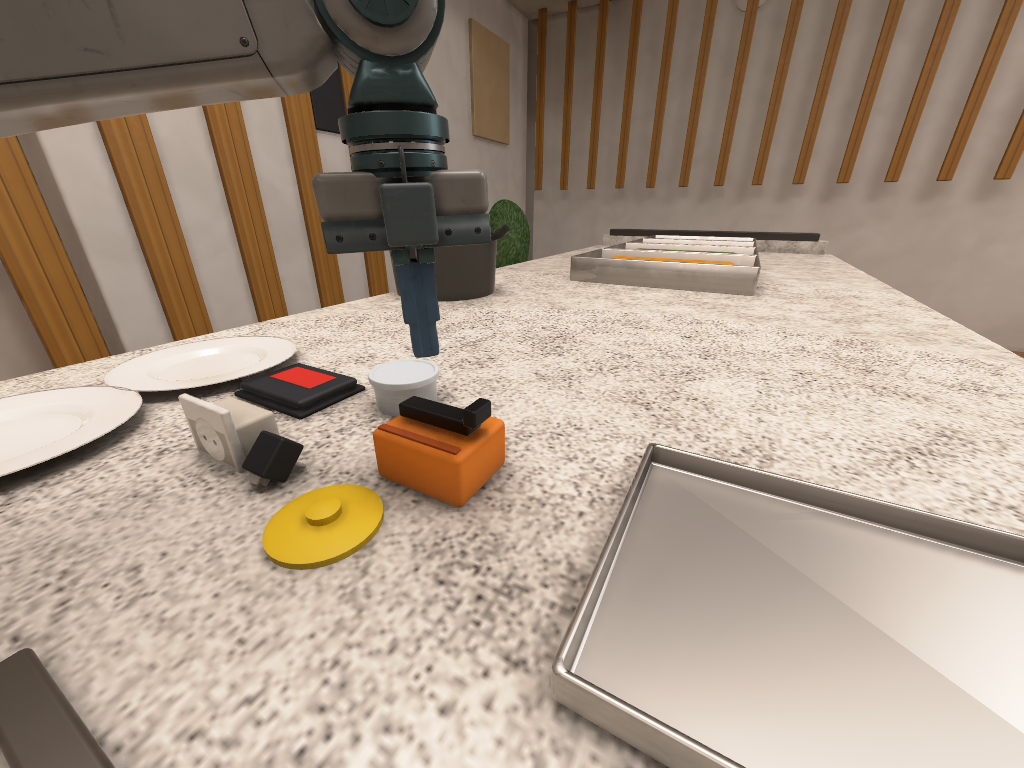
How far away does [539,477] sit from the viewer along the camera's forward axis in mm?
401

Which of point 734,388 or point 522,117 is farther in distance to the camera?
point 522,117

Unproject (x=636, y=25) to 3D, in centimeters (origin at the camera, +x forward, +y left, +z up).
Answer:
(379.3, -119.2, 343.1)

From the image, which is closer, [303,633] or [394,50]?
[394,50]

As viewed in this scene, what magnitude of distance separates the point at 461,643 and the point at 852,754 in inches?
8.13

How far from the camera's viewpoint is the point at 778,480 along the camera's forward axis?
363mm

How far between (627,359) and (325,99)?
9.555ft

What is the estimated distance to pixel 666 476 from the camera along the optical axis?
39.8 cm

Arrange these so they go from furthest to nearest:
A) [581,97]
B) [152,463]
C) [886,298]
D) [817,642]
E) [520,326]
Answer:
[581,97], [886,298], [520,326], [152,463], [817,642]

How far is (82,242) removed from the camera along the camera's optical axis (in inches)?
68.86

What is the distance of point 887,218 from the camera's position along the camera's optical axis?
357.3cm

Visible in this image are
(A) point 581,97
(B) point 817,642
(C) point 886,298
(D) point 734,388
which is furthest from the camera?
(A) point 581,97

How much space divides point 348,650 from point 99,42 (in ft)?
1.136

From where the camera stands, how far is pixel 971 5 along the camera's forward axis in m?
2.961

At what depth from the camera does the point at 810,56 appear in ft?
11.322

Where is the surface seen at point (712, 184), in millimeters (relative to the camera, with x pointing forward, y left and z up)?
(4107, -2078, 2067)

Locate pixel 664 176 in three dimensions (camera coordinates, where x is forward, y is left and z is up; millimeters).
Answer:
(4287, -1650, 2244)

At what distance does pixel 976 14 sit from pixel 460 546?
526.6cm

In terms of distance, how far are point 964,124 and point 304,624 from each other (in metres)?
5.048

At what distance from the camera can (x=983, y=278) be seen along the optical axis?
134.59 inches

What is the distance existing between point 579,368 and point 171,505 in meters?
0.548

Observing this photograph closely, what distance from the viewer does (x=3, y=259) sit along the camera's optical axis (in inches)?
60.85
